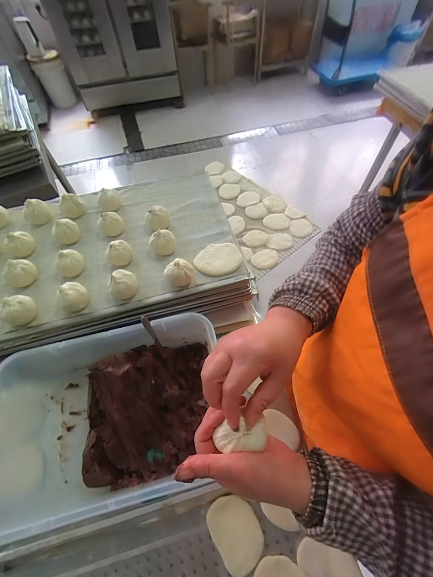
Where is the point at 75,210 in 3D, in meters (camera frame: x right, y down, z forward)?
(-0.340, -0.177, 0.637)

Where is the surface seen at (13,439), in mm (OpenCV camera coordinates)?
(-377, 285, 429)

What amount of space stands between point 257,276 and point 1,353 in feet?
2.241

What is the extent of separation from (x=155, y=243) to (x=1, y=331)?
0.339 meters

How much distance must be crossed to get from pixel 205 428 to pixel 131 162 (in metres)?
2.683

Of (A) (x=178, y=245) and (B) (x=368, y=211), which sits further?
(A) (x=178, y=245)

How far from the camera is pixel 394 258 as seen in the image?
0.202 meters

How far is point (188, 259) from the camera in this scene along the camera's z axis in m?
0.572

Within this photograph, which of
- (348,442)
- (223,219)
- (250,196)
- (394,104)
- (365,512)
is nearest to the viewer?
(365,512)

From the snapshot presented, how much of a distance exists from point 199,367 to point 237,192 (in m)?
0.828

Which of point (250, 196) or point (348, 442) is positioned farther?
point (250, 196)

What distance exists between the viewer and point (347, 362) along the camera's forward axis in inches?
9.10

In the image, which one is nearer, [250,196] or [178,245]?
[178,245]

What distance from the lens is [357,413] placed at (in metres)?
0.214

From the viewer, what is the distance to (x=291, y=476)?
0.204 meters

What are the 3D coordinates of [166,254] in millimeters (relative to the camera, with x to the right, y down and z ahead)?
(-109, -65, 555)

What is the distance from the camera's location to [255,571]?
12.46 inches

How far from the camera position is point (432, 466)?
154 mm

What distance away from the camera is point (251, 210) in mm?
1027

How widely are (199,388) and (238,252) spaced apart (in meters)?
0.303

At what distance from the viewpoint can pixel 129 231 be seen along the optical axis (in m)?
0.623

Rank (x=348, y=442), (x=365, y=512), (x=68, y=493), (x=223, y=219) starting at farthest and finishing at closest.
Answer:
(x=223, y=219) → (x=68, y=493) → (x=348, y=442) → (x=365, y=512)

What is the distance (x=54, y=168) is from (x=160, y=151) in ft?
4.090
